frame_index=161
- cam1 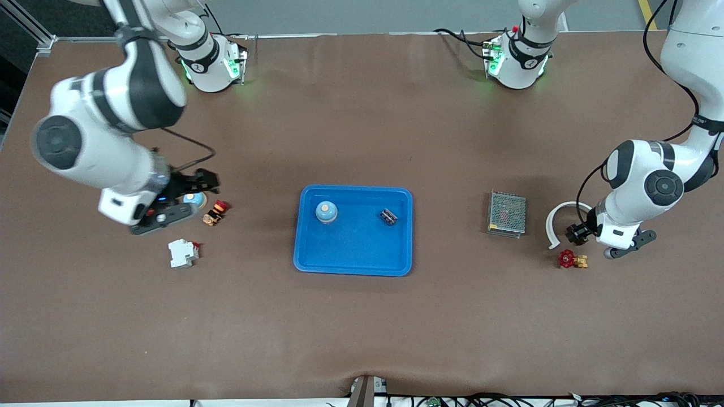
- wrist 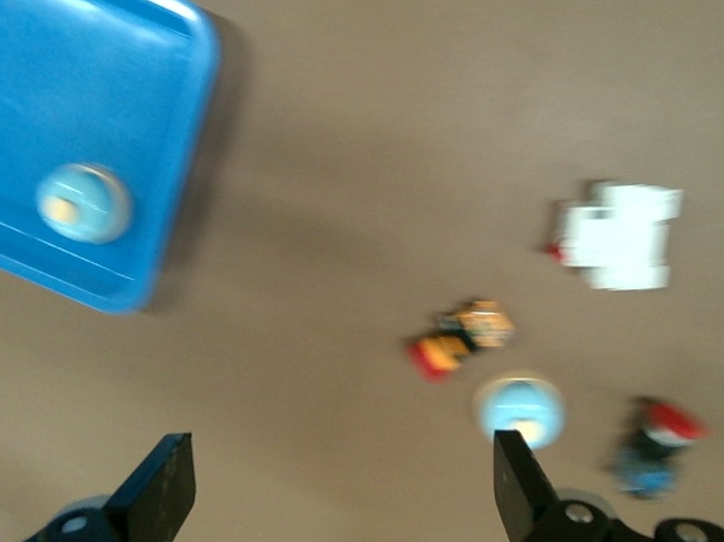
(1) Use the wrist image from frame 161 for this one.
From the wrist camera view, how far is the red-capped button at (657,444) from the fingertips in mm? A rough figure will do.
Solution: 349 mm.
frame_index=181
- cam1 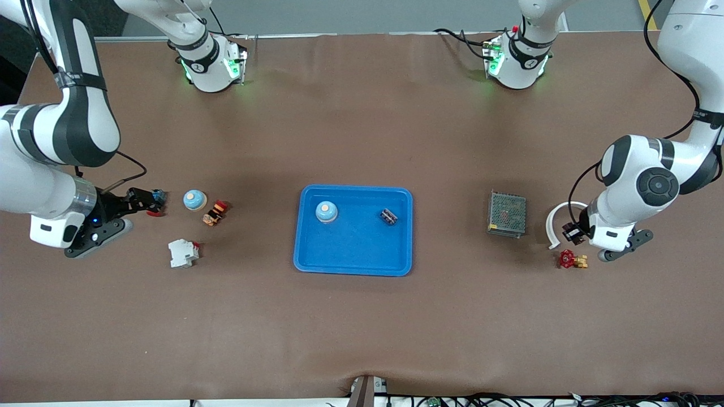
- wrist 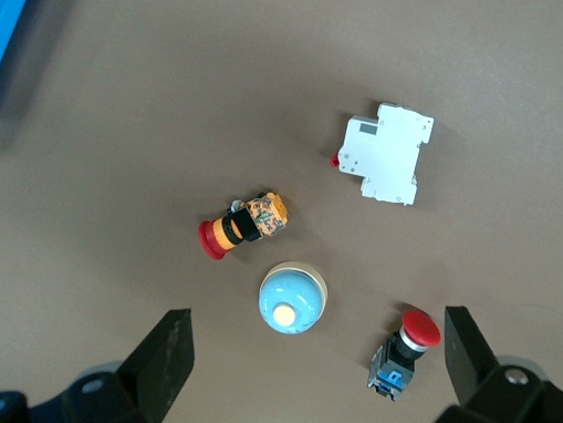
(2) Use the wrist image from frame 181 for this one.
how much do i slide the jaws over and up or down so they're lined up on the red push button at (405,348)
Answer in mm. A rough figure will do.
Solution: 65 mm right; 131 mm down.
